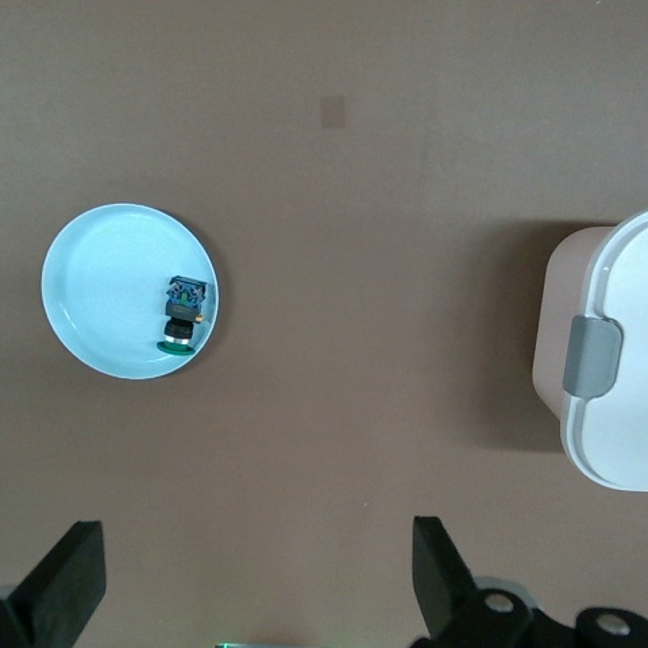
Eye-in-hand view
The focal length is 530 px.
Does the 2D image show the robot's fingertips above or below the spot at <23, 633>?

Above.

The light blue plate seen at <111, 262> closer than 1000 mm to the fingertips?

Yep.

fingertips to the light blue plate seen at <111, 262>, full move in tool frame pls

183 mm to the left, 99 mm up, 394 mm forward.

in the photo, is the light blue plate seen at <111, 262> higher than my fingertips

Yep.

